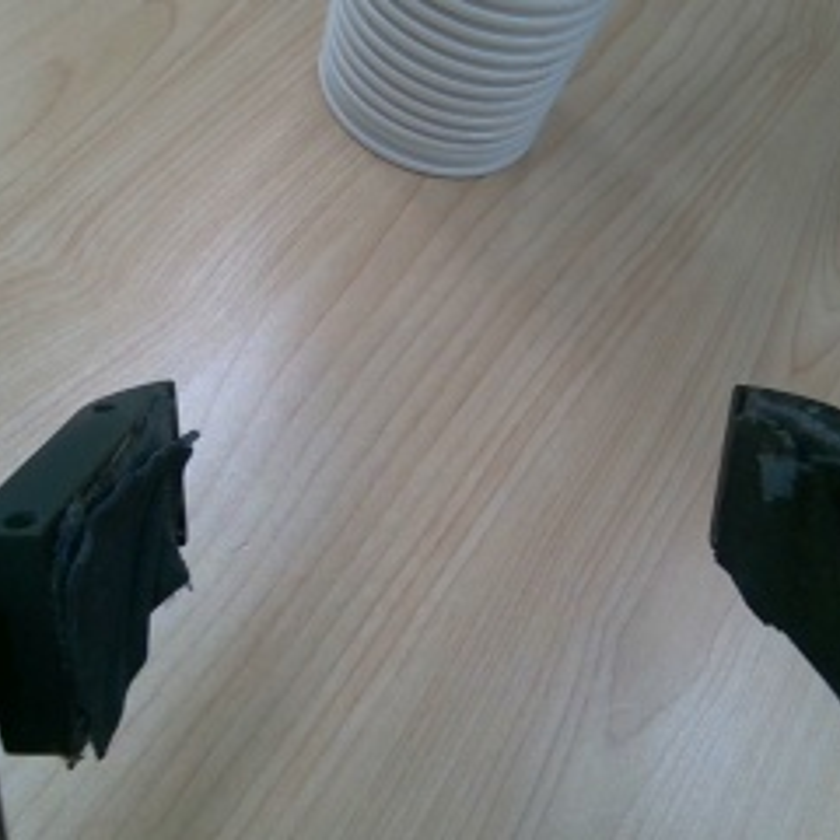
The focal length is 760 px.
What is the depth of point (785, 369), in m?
0.229
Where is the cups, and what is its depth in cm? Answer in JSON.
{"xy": [456, 82], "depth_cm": 19.8}
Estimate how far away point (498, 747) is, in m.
0.167
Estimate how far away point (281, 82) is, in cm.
23.1
